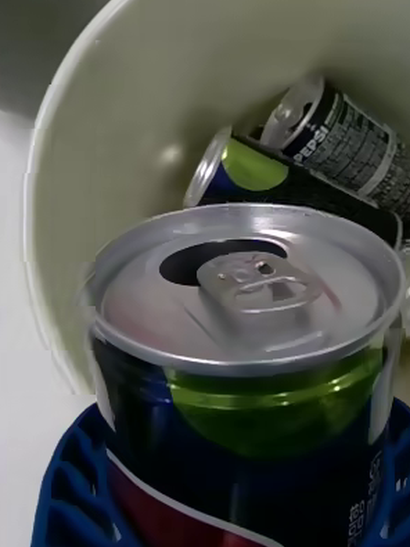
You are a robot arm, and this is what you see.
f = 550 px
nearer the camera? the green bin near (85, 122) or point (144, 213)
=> The green bin near (85, 122).
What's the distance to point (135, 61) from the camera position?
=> About 22.7cm.
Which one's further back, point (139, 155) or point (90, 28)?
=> Point (139, 155).
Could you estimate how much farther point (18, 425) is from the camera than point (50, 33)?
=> About 14.4cm.
